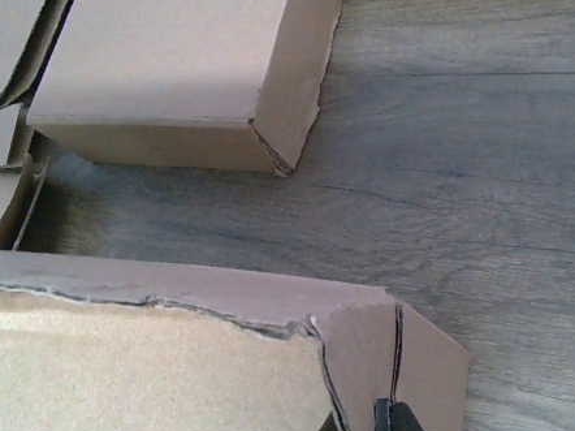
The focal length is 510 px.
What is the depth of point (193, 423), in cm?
11.6
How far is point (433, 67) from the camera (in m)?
0.35
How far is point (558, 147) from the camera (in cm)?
30.9
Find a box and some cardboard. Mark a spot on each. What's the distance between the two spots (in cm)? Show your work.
Box: at (189, 60), depth ~ 32.8 cm
Cardboard: at (137, 405), depth ~ 11.9 cm
Gap across the image ~ 17.1 cm
Depth gap = 32.8 - 11.9 = 20.9 cm
Distance = sqrt(gap across the image**2 + depth gap**2) = sqrt(17.1**2 + 20.9**2) = 27.0 cm
